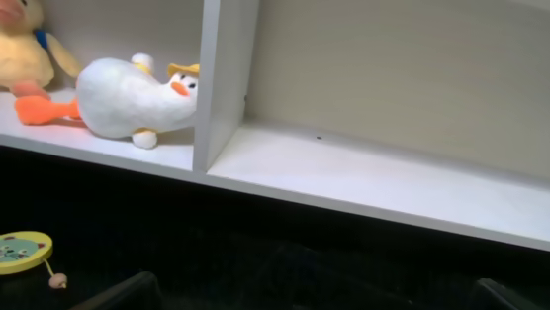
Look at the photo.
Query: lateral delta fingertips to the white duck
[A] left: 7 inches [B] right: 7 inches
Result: A
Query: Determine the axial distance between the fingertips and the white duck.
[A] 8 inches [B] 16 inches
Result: A
